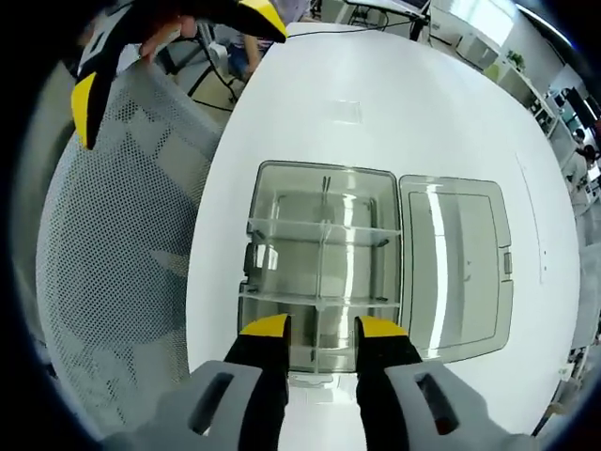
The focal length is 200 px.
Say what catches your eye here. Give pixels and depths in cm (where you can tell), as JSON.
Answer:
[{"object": "white table", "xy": [394, 103], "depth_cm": 25.1}, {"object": "clear plastic compartment box", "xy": [282, 211]}, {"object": "grey mesh chair", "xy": [113, 282]}]

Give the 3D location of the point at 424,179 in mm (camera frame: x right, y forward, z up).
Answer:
(99, 159, 45)

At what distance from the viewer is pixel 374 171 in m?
0.16

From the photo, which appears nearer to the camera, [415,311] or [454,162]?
[415,311]

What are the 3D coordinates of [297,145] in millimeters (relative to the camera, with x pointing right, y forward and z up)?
(-23, 218, 99)

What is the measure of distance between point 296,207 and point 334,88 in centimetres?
21.2

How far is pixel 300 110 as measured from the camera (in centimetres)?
23.6

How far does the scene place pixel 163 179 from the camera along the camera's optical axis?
0.17 metres

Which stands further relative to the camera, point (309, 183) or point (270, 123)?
point (270, 123)

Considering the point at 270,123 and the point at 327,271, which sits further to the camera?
the point at 270,123

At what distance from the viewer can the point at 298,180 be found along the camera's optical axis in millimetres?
181

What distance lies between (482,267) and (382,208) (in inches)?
4.53

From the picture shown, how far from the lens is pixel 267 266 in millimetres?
180

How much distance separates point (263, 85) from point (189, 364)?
15.86 inches

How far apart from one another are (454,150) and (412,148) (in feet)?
0.28

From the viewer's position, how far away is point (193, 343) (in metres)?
0.15

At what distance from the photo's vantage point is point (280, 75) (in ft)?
0.86

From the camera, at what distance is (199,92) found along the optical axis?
3.797ft
